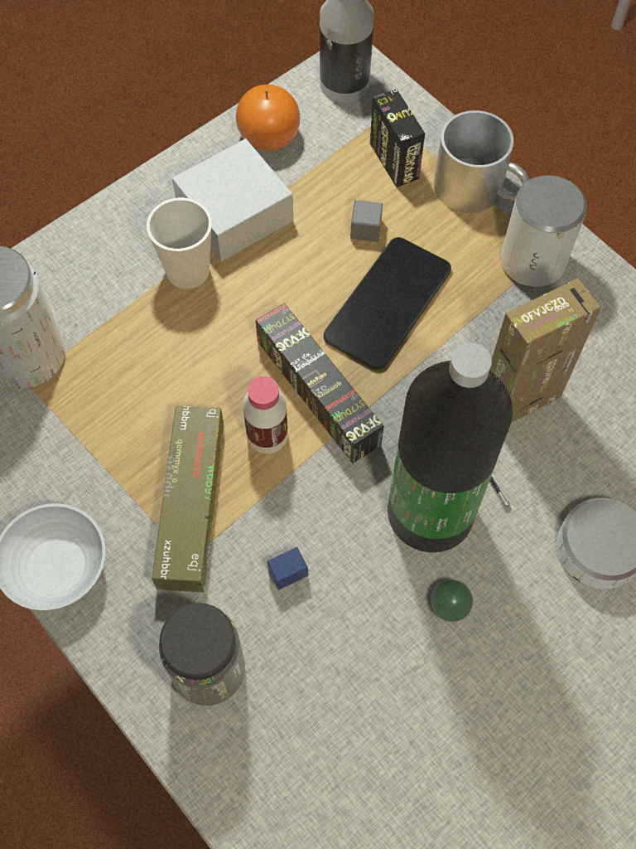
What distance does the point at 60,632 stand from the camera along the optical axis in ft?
3.375

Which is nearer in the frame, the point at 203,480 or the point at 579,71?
the point at 203,480

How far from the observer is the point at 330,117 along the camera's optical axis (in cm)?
130.8

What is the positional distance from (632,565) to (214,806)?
0.449 m

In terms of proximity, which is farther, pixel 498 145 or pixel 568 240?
pixel 498 145

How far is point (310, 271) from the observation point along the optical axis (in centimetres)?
120.9

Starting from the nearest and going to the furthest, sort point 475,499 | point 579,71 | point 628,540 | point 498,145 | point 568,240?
point 475,499
point 628,540
point 568,240
point 498,145
point 579,71

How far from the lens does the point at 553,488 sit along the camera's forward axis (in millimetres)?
1095

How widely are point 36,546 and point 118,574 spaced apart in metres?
0.088

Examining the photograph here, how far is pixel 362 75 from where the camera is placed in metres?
1.288

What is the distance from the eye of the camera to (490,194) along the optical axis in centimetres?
122.3

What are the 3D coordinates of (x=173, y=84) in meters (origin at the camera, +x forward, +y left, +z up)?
(2.521, 0.340, 0.800)

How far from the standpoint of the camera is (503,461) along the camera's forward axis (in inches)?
43.63

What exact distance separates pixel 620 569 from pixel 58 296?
2.181 feet

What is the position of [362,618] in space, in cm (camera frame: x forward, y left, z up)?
(103.5, -4.3, -18.7)

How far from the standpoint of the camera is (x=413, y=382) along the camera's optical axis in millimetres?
880

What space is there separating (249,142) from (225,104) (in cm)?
131.2
